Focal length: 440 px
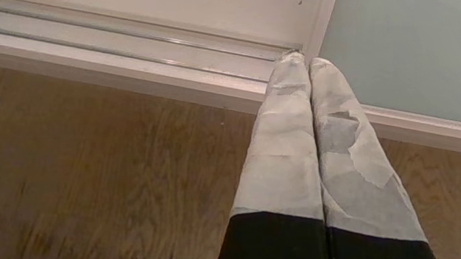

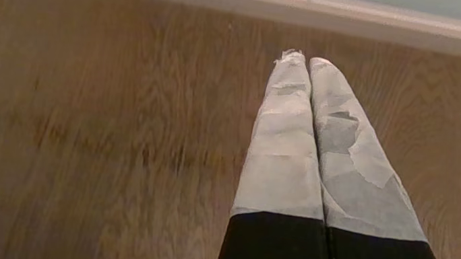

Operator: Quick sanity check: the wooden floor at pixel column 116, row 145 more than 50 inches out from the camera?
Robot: No
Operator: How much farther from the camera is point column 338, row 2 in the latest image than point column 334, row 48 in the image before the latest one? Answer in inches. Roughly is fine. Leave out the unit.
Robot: 5
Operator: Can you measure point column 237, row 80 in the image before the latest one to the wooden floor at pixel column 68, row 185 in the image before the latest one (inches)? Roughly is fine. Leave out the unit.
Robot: 13
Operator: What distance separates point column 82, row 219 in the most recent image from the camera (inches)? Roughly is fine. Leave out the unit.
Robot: 27
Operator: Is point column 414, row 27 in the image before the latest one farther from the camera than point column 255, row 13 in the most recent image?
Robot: No
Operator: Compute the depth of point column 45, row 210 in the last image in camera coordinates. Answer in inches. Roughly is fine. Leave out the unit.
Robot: 27
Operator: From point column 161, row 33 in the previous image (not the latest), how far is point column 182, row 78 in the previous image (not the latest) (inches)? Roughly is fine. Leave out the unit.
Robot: 4
